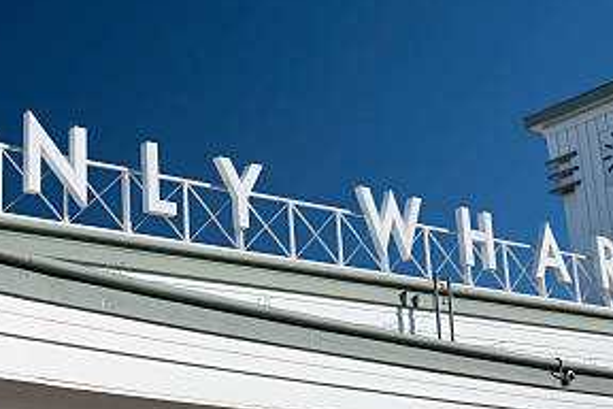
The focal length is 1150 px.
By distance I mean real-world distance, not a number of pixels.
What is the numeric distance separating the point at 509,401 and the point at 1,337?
8113mm

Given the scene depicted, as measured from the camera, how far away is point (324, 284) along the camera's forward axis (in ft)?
69.6

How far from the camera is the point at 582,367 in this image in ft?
57.0

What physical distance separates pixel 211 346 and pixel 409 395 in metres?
3.31

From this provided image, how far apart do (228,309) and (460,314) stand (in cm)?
1106

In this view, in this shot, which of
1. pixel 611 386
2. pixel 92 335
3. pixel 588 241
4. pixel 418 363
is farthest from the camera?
pixel 588 241

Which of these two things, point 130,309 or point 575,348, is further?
point 575,348

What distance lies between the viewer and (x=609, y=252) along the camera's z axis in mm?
29275

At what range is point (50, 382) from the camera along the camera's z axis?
35.7ft

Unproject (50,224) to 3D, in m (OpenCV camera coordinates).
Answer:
(-4.04, 0.32, 17.89)

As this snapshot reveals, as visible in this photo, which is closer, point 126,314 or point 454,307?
point 126,314

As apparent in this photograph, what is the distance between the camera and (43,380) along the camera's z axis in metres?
10.8

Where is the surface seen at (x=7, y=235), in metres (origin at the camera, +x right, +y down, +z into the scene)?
(-4.59, 0.48, 17.41)

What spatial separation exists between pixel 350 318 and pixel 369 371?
23.2 ft

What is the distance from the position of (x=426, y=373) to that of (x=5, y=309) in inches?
250

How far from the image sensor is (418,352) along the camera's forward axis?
15.0m

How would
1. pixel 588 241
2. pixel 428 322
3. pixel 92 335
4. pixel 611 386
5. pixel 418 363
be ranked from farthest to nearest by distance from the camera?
pixel 588 241 > pixel 428 322 > pixel 611 386 > pixel 418 363 > pixel 92 335

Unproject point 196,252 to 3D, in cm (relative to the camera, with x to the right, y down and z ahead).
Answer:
(-188, 82, 1961)

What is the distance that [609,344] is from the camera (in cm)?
2618

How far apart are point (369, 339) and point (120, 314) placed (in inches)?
153

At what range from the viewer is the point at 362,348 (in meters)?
14.3

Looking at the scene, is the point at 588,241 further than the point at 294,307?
Yes

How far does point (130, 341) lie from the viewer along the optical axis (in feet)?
38.5
